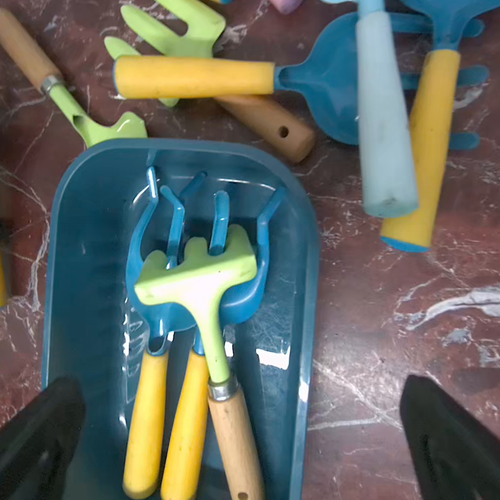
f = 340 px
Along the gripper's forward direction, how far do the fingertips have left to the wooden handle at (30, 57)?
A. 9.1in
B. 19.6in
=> A
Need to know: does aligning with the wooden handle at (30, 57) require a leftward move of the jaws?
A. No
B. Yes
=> B
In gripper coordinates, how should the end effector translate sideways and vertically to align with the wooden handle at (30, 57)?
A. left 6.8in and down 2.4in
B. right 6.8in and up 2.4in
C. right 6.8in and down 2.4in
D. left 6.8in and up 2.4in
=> D
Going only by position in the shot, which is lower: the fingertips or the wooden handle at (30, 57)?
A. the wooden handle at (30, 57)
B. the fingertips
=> B
